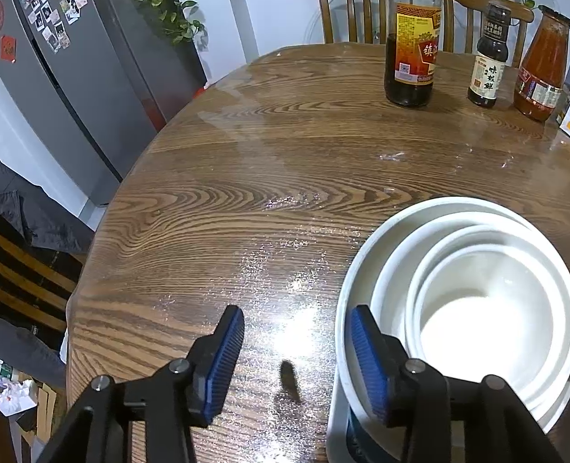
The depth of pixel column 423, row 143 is 26.3 centimetres.
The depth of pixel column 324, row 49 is 45.2 centimetres.
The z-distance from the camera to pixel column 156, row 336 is 19.6 centimetres.
